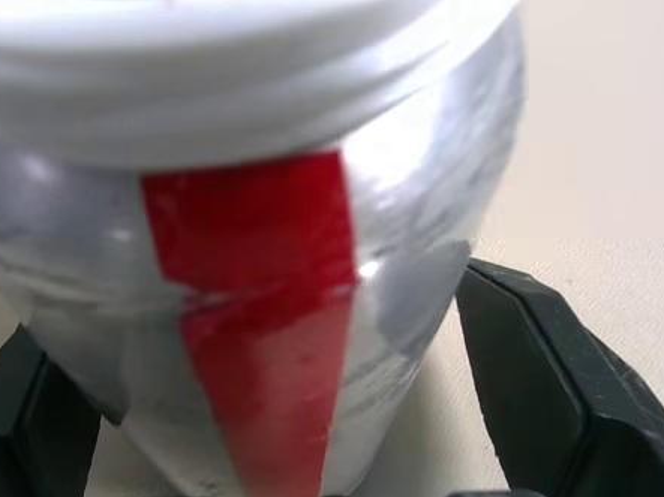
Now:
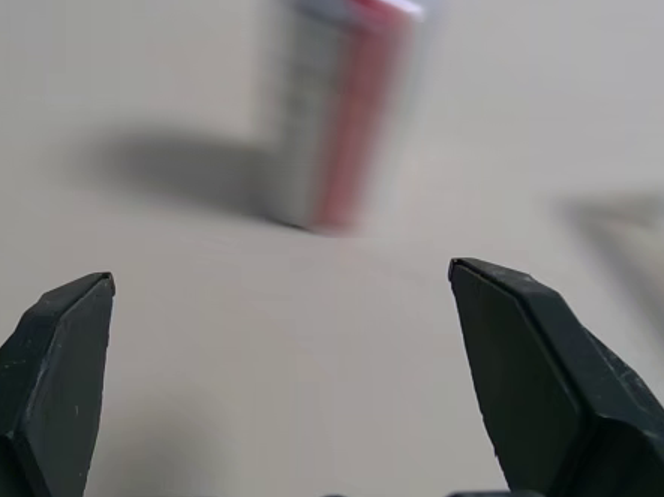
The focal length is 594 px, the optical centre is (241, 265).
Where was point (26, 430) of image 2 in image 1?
on the gripper
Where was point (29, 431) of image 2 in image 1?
on the gripper
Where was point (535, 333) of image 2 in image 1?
on the gripper
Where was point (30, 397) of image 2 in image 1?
on the gripper
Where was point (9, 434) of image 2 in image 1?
on the gripper
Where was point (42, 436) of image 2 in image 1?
on the gripper
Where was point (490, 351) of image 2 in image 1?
on the gripper
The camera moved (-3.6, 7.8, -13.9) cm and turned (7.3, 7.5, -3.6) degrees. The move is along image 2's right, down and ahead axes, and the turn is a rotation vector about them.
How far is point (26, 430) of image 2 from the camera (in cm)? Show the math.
In image 1: it moves with the camera, so can't triangulate
Depth ≈ 7.8 cm
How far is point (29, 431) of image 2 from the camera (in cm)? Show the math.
In image 1: it moves with the camera, so can't triangulate
Depth ≈ 7.9 cm
